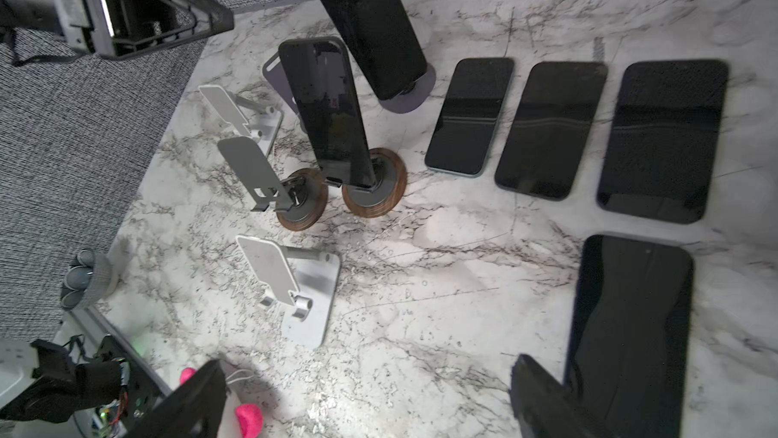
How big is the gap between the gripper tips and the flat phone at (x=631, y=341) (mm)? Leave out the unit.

266

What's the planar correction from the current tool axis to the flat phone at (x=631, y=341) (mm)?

right by 223, then down by 104

